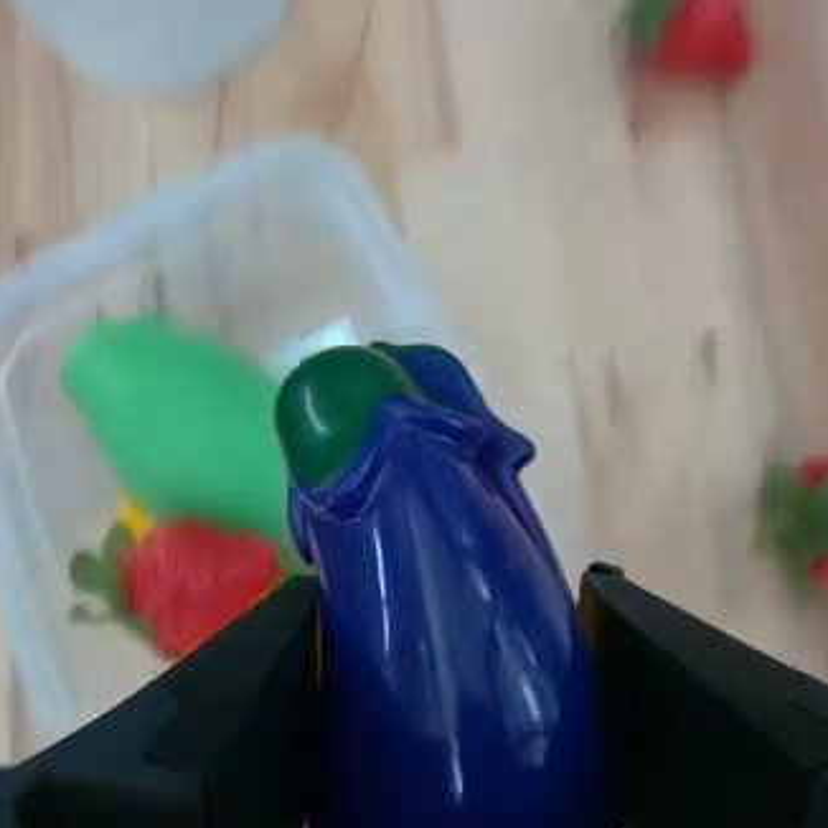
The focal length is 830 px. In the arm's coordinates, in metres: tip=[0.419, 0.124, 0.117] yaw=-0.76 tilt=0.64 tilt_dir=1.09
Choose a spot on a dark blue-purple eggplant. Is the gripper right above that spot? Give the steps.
Dark blue-purple eggplant: pixel (443, 585)
Spot straight below the gripper: (445, 609)
Error right in the image ≈ 0.003 m
Error up in the image ≈ 0.000 m
Image right, in the arm's axes = (cos(yaw), sin(yaw)) = (cos(-0.76), sin(-0.76)) = (0.725, -0.689)
Image up, in the arm's axes = (-sin(yaw), cos(yaw)) = (0.689, 0.725)
Move = error right · image right + error up · image up = 0.003 · (0.725, -0.689) + 0.000 · (0.689, 0.725) = (0.002, -0.002) m
Target = tip + move = (0.419, 0.124) + (0.002, -0.002) = (0.421, 0.122) m
Length of the move = √(0.002² + (-0.002)²) = 0.003 m
Lined up (within 0.02 m)? 0.003 < 0.02, so yes
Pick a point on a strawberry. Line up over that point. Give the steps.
Strawberry: pixel (189, 582)
Spot straight below the gripper: (445, 609)
Error right in the image ≈ -0.064 m
Error up in the image ≈ 0.012 m
Image right, in the arm's axes = (cos(yaw), sin(yaw)) = (cos(-0.76), sin(-0.76)) = (0.725, -0.689)
Image up, in the arm's axes = (-sin(yaw), cos(yaw)) = (0.689, 0.725)
Move = error right · image right + error up · image up = -0.064 · (0.725, -0.689) + 0.012 · (0.689, 0.725) = (-0.038, 0.053) m
Target = tip + move = (0.419, 0.124) + (-0.038, 0.053) = (0.381, 0.177) m
Length of the move = √((-0.038)² + 0.053²) = 0.065 m
Already lined up (within 0.02 m)? 0.065 ≥ 0.02, so no
